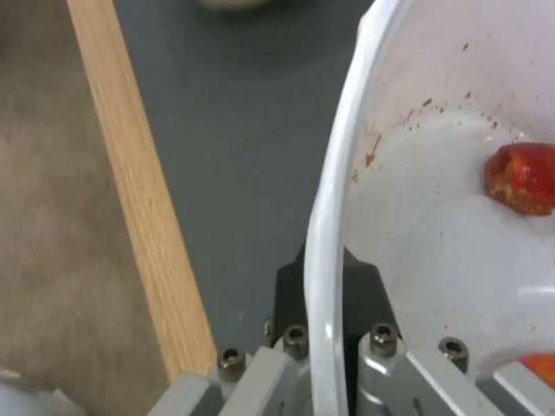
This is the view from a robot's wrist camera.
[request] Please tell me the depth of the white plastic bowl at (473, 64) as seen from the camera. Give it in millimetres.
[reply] roughly 170 mm
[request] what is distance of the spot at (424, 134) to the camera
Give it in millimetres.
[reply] roughly 179 mm
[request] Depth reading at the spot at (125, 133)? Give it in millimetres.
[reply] roughly 269 mm
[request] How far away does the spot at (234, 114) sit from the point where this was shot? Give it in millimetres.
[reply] roughly 269 mm
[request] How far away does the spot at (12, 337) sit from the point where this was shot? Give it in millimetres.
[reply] roughly 953 mm
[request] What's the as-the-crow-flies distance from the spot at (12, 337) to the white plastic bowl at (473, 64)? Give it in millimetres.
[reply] roughly 1192 mm
